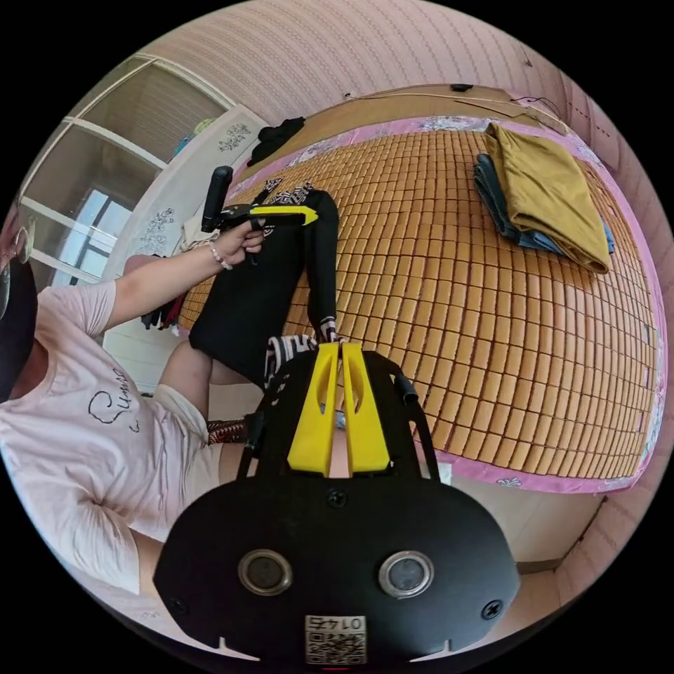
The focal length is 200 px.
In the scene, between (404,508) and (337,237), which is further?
(337,237)

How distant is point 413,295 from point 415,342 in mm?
82

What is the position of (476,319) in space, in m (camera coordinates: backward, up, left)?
(-0.257, 0.036, -0.218)

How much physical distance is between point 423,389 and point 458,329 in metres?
0.107

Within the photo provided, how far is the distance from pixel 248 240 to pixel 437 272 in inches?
14.03

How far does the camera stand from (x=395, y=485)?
4.6 centimetres

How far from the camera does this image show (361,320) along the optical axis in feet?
1.143

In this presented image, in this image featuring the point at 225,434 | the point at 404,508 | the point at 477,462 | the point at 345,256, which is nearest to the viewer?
the point at 404,508

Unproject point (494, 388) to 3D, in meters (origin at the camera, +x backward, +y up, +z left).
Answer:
(-0.225, -0.065, -0.230)

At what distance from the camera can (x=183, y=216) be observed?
992 millimetres

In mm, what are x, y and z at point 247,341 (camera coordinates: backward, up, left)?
(-480, 5, 226)

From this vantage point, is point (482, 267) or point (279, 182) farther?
point (279, 182)

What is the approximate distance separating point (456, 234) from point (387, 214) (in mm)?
163

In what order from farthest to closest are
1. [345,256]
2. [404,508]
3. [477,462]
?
[345,256] → [477,462] → [404,508]

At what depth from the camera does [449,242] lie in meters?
0.298

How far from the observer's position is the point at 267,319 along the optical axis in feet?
1.514

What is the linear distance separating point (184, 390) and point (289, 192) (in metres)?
0.811

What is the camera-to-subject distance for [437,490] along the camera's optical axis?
0.043 metres

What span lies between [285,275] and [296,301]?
9.1 centimetres

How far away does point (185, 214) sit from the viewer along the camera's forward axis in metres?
0.997

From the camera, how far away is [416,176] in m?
0.364

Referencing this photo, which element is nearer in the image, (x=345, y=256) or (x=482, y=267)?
(x=482, y=267)

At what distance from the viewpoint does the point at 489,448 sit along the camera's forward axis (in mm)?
206
